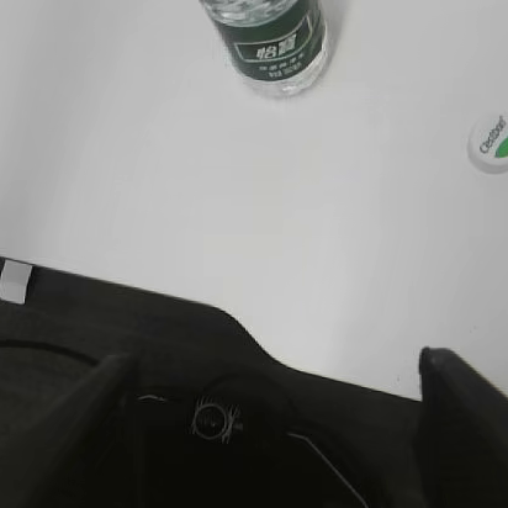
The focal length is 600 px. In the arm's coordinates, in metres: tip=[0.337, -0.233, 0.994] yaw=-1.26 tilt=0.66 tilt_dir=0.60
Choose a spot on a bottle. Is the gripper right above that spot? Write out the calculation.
Bottle: pixel (268, 42)
Where the gripper would land: (356, 398)
Error right in the image ≈ -0.035 m
Error up in the image ≈ 0.178 m
Image right, in the arm's axes = (cos(yaw), sin(yaw)) = (cos(-1.26), sin(-1.26)) = (0.306, -0.952)
Image up, in the arm's axes = (-sin(yaw), cos(yaw)) = (0.952, 0.306)
Move = error right × image right + error up × image up = -0.035 × (0.306, -0.952) + 0.178 × (0.952, 0.306) = (0.159, 0.088) m
Target = tip + move = (0.337, -0.233) + (0.159, 0.088) = (0.496, -0.145) m
Length of the move = √(0.159² + 0.088²) = 0.182 m
Lined up (within 0.02 m)? 0.182 ≥ 0.02, so no
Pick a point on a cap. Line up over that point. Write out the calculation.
Cap: pixel (498, 144)
Where the gripper would land: (356, 398)
Error right in the image ≈ 0.081 m
Error up in the image ≈ 0.131 m
Image right, in the arm's axes = (cos(yaw), sin(yaw)) = (cos(-1.26), sin(-1.26)) = (0.306, -0.952)
Image up, in the arm's axes = (-sin(yaw), cos(yaw)) = (0.952, 0.306)
Move = error right × image right + error up × image up = 0.081 × (0.306, -0.952) + 0.131 × (0.952, 0.306) = (0.149, -0.037) m
Target = tip + move = (0.337, -0.233) + (0.149, -0.037) = (0.486, -0.270) m
Length of the move = √(0.149² + (-0.037)²) = 0.154 m
Already lined up (within 0.02 m)? 0.154 ≥ 0.02, so no
